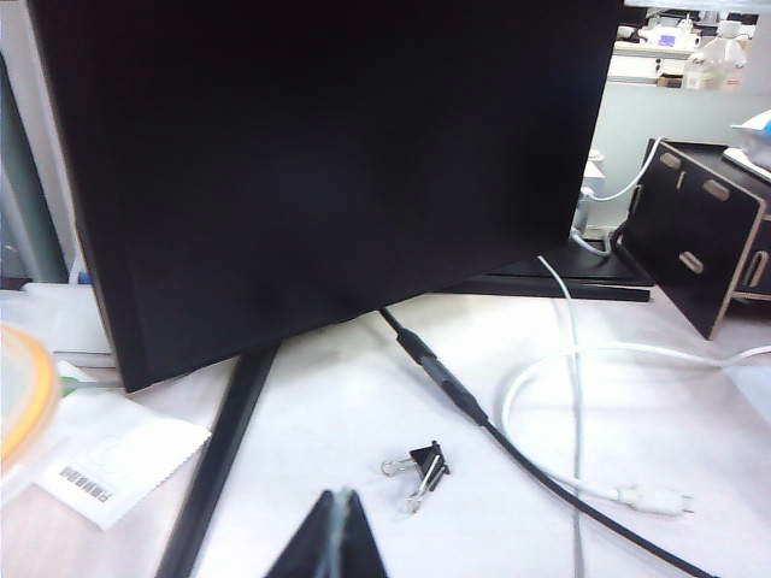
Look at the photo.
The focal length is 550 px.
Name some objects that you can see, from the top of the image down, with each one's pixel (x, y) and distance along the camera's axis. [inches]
clear plastic bottle: [719, 64], 34.4 in
black computer monitor: [248, 174], 10.8 in
black drawer box: [699, 223], 18.7 in
white power cable: [76, 266], 14.2 in
black cable: [419, 352], 15.0 in
white paper packet: [117, 449], 12.1 in
black binder clip: [430, 463], 11.7 in
white power cable: [639, 497], 11.7 in

